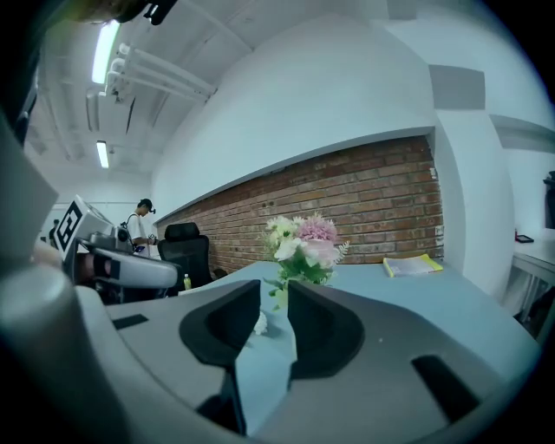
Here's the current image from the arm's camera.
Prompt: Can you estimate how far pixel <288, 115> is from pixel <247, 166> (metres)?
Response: Approximately 0.450 m

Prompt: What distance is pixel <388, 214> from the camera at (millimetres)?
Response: Approximately 575 mm

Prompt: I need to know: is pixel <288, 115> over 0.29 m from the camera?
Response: Yes

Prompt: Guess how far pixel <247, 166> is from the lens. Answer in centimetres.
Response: Approximately 91.4 cm

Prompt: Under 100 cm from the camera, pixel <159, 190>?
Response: No

